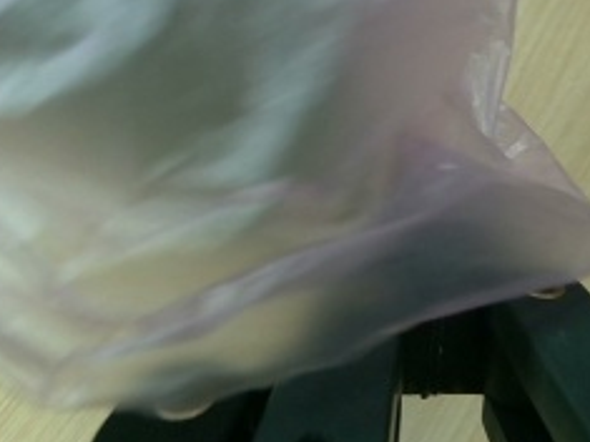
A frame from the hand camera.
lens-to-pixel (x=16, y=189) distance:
0.131 m
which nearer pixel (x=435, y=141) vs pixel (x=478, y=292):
pixel (x=478, y=292)
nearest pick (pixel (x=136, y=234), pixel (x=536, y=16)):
pixel (x=136, y=234)
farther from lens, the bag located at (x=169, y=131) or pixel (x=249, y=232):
the bag located at (x=169, y=131)
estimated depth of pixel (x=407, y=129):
0.114 m
